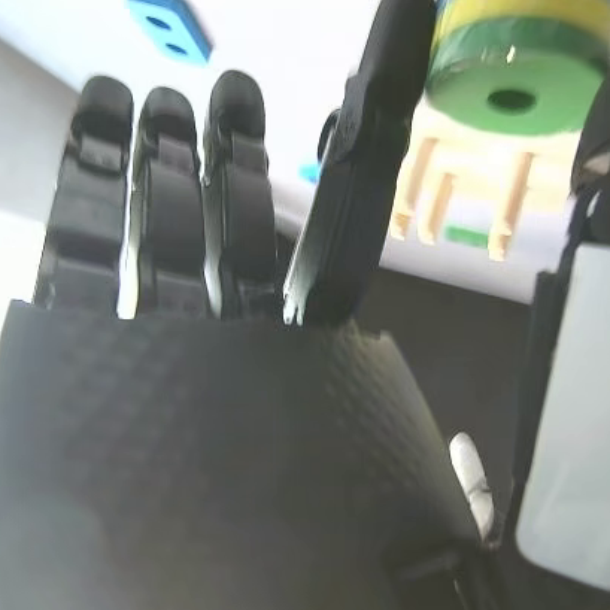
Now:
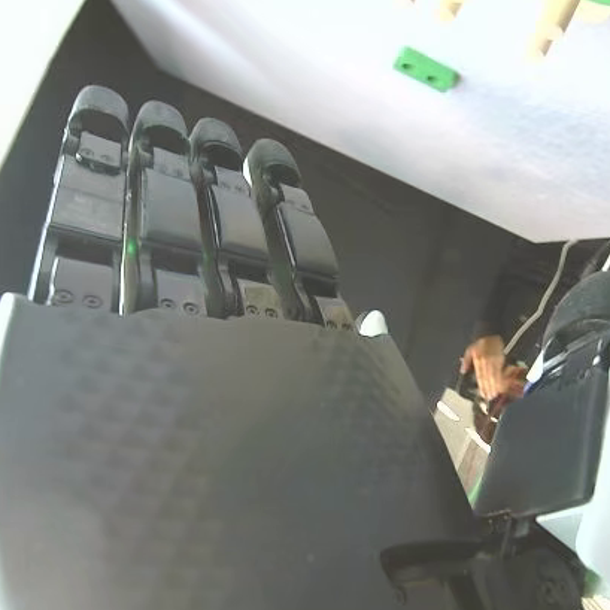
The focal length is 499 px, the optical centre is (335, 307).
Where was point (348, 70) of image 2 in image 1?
[420, 240]
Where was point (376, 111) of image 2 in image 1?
[456, 261]
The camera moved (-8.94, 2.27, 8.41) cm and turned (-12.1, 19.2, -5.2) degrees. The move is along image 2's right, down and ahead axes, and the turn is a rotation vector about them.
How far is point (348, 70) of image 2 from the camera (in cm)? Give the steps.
Match in image 1: (420, 240)
Lens distortion: small
Corrected for the turn = (420, 240) rotated by (12.1, -19.2, 5.2) degrees = (262, 128)
Shift in x = 262 - 348 = -86 px
Pixels from centre = 262 - 335 = -73 px
Depth = (focal length * move right - pixels from centre * move ahead) / shift = (499 * (-8.94) - (-73) * 8.41) / (-86) = (-4461.06 - (-613.93)) / (-86) = -3847.13 / (-86) = 44.7 cm
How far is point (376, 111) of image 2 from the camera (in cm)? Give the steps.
Match in image 1: (456, 261)
Lens distortion: small
Corrected for the turn = (456, 261) rotated by (12.1, -19.2, 5.2) degrees = (296, 157)
Shift in x = 296 - 376 = -80 px
Pixels from centre = 296 - 335 = -39 px
Depth = (focal length * move right - pixels from centre * move ahead) / shift = (499 * (-8.94) - (-39) * 8.41) / (-80) = (-4461.06 - (-327.99)) / (-80) = -4133.07 / (-80) = 51.7 cm
